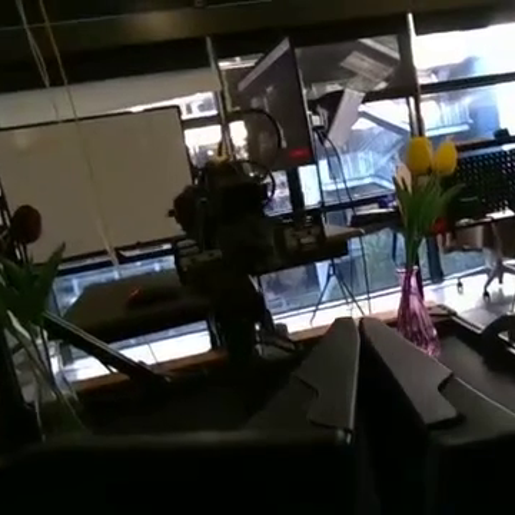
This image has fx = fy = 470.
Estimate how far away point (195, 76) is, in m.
3.397
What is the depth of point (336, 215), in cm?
360.0
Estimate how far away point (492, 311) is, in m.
3.249
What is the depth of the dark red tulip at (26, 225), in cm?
54.4
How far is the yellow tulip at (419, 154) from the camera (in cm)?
68.6
